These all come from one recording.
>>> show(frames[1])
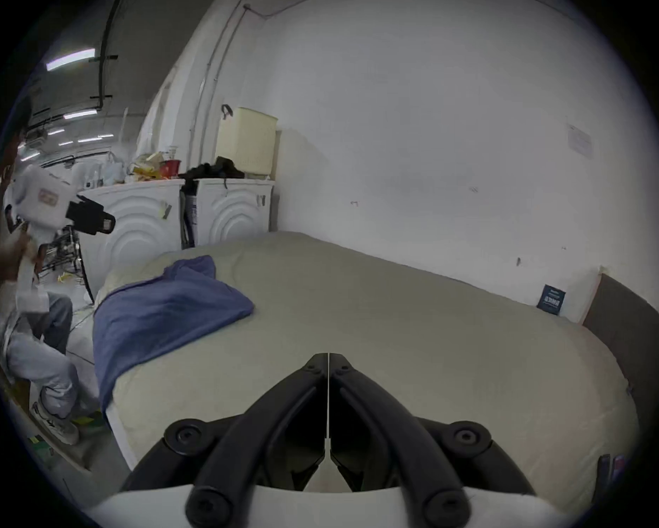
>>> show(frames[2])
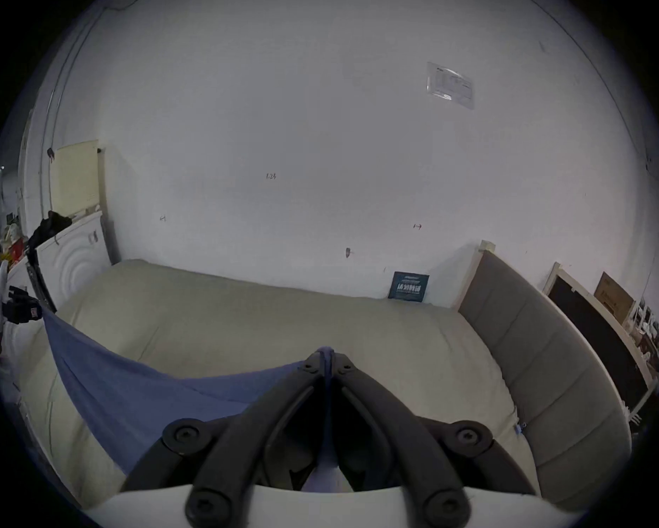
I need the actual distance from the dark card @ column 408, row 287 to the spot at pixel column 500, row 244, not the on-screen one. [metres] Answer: approx. 0.528 metres
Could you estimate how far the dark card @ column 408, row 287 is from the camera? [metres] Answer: approx. 0.880 metres
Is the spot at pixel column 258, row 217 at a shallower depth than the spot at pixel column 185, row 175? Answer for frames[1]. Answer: no
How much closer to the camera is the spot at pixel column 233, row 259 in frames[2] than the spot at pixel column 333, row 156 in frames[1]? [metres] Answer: 0.274 metres
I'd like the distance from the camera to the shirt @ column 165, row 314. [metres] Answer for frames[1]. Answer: approx. 0.344 metres
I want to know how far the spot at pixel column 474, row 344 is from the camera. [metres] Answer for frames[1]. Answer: approx. 0.398 metres
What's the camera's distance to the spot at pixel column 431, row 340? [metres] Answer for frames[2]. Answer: approx. 0.628 metres
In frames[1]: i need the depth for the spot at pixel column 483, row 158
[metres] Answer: approx. 0.702 metres
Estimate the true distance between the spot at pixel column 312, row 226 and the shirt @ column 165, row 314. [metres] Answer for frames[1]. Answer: approx. 1.098 metres
